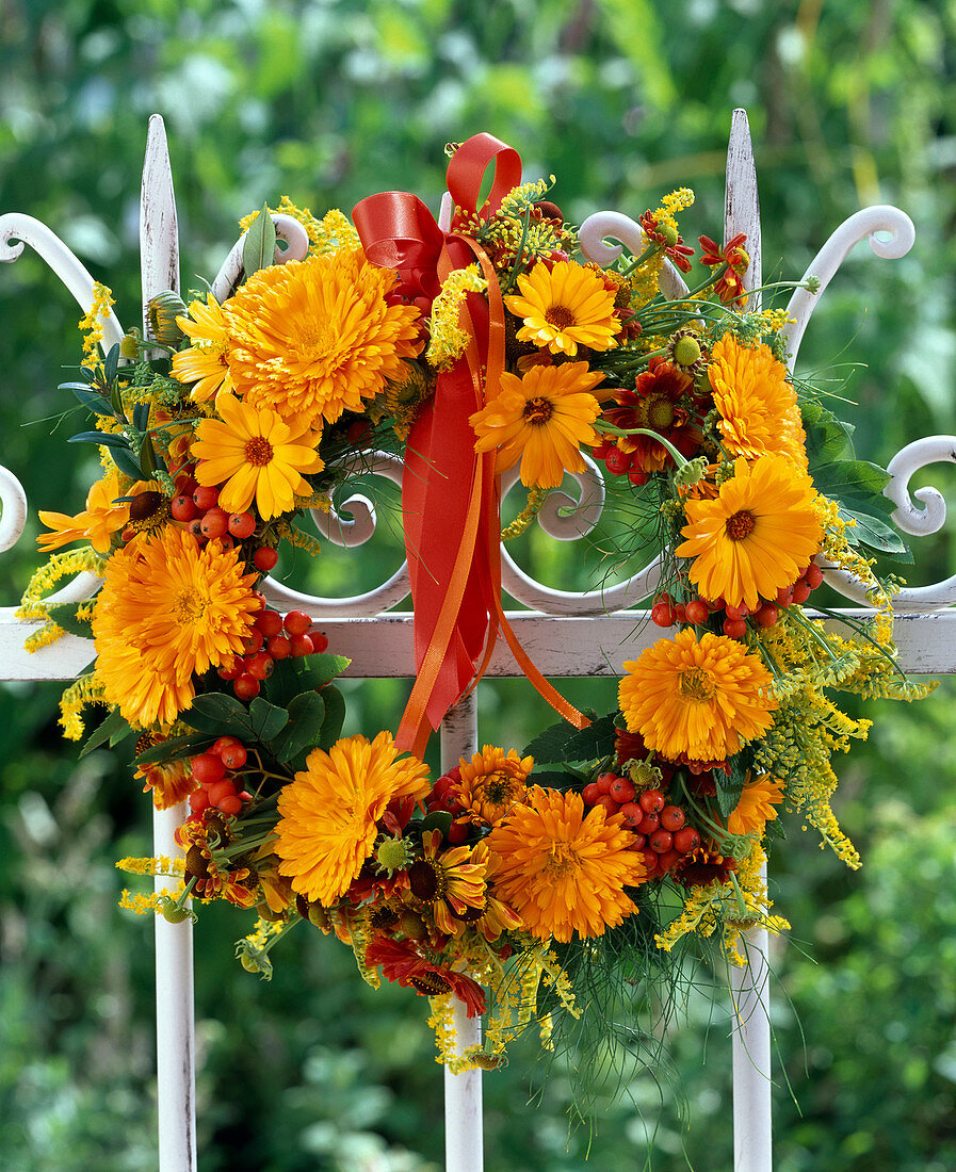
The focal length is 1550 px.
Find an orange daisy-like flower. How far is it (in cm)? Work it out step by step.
Position in the image: (167, 621)
Endpoints: (124, 717), (210, 541)
Apparent size = √((210 - 124)² + (717 - 541)²) = 196 px
True size ≈ 7.5 cm
Depth = focal length · true size / apparent size = 1550 · 7.5 / 196 = 59.3 cm
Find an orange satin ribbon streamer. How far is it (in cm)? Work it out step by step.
Position in the image: (442, 421)
Endpoints: (423, 749), (452, 159)
Apparent size = √((452 - 423)² + (749 - 159)²) = 591 px
True size ≈ 23.2 cm
Depth = focal length · true size / apparent size = 1550 · 23.2 / 591 = 60.8 cm
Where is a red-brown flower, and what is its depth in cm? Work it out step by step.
Position in the image: (422, 973)
Endpoints: (368, 947), (485, 1004)
Apparent size = √((485 - 368)² + (1004 - 947)²) = 130 px
True size ≈ 4.9 cm
Depth = focal length · true size / apparent size = 1550 · 4.9 / 130 = 58.4 cm
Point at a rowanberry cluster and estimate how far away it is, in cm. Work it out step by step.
Position in the image: (736, 613)
Endpoints: (652, 621), (823, 581)
Apparent size = √((823 - 652)² + (621 - 581)²) = 176 px
True size ≈ 6.7 cm
Depth = focal length · true size / apparent size = 1550 · 6.7 / 176 = 59.0 cm
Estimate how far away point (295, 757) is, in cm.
61.8
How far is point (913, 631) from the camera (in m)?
0.662
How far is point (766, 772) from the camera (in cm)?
60.5
